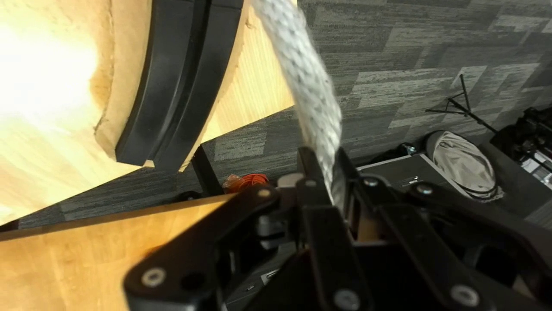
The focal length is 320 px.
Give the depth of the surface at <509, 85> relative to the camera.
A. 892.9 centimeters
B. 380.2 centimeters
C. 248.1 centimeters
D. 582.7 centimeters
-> C
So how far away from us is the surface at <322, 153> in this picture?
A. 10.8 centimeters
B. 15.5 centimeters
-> B
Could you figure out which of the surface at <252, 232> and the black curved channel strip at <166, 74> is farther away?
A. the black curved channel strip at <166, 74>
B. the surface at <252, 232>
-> A
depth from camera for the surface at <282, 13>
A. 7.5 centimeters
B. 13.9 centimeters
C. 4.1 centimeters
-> B
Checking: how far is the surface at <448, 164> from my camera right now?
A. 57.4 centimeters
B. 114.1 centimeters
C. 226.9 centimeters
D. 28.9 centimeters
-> C
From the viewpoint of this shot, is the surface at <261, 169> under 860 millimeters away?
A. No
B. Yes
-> A
